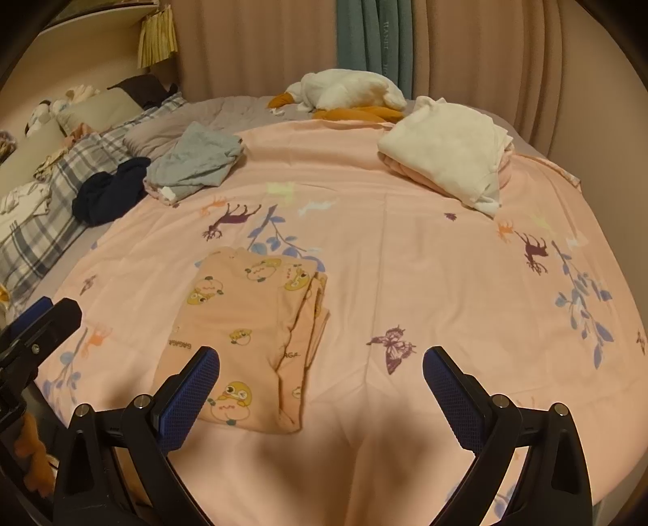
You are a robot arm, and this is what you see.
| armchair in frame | NO |
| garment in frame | YES |
